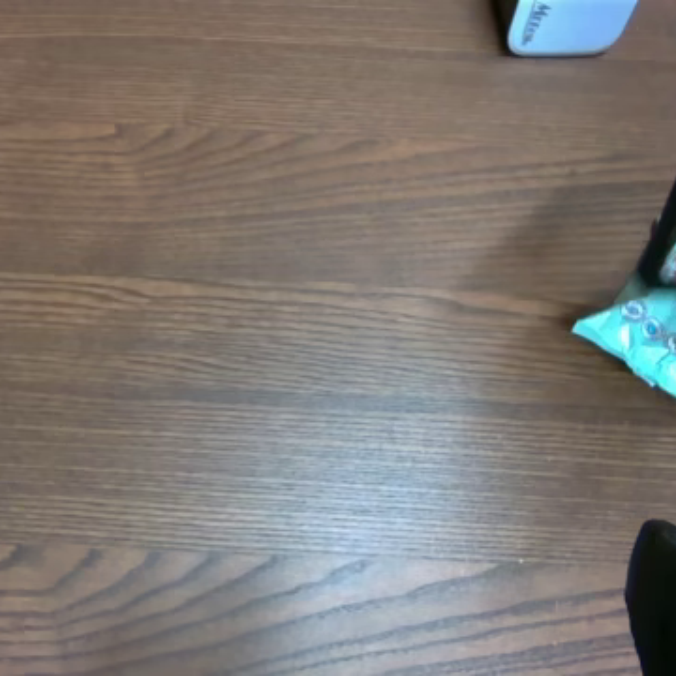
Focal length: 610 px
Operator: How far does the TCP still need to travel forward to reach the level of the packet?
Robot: The packet is 24.5 cm ahead.
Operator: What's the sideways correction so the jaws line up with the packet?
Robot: Approximately 21.3 cm right.
